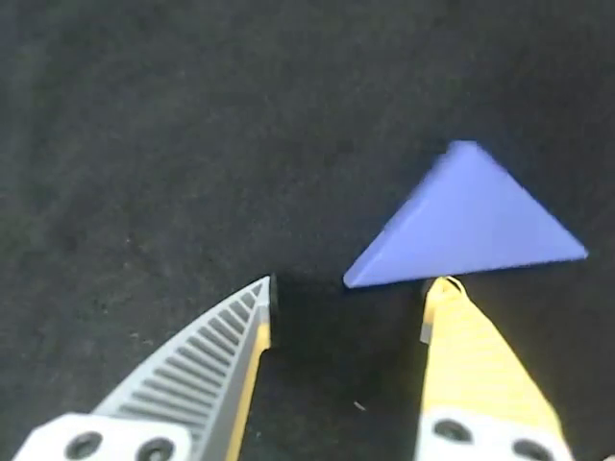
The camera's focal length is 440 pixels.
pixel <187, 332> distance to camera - 10.0cm
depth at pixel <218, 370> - 9.1cm
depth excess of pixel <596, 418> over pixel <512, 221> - 2.6cm
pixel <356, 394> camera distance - 13.2cm
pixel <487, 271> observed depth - 12.6cm
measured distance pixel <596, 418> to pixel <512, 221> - 8.1cm
